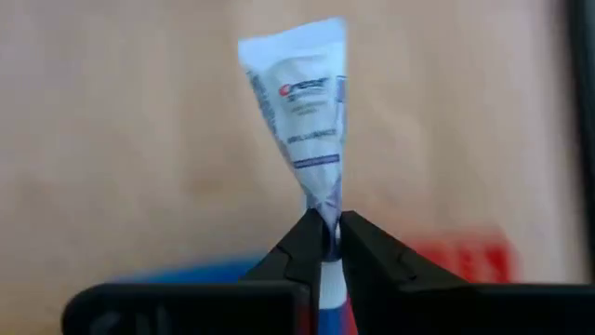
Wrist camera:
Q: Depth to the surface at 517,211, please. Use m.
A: 0.265 m
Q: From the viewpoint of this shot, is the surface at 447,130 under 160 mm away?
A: No
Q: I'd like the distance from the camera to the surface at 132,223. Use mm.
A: 185 mm
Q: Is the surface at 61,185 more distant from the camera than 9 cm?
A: Yes
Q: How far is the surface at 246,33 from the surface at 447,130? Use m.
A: 0.173 m
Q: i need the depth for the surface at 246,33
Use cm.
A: 20.3 cm
